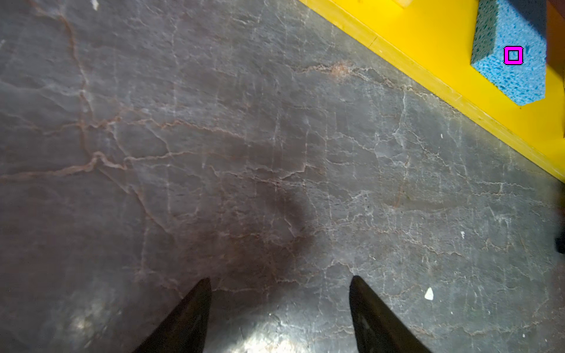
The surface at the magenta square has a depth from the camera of 0.172 m.
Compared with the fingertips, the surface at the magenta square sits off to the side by 0.203 m right.
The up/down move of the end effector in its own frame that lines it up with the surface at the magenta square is 0.097 m up.
